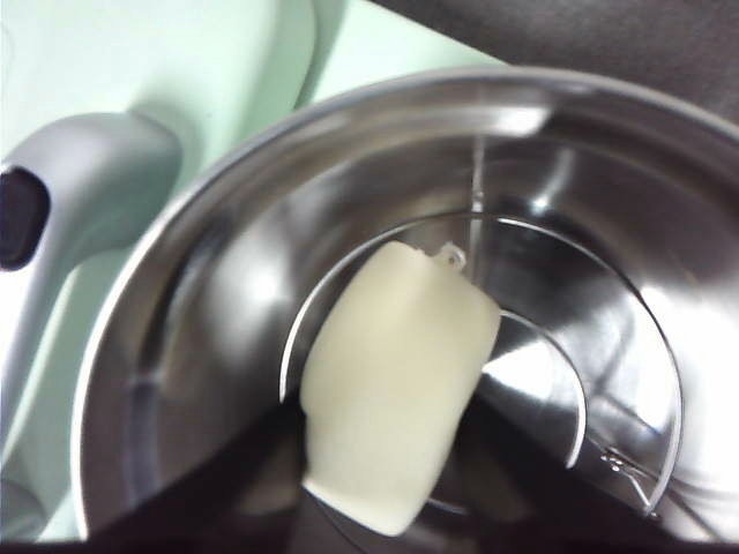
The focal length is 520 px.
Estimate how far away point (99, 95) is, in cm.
14.9
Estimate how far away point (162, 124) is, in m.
0.147
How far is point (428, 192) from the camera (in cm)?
13.7
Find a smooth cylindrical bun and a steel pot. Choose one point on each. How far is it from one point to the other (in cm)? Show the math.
Smooth cylindrical bun: at (400, 369), depth: about 10.3 cm
Steel pot: at (174, 346), depth: about 11.4 cm
Gap across the image: about 4.9 cm
Depth gap = 11.4 - 10.3 = 1.1 cm
Distance = sqrt(gap across the image^2 + depth gap^2) = sqrt(4.9^2 + 1.1^2) = 5.0 cm
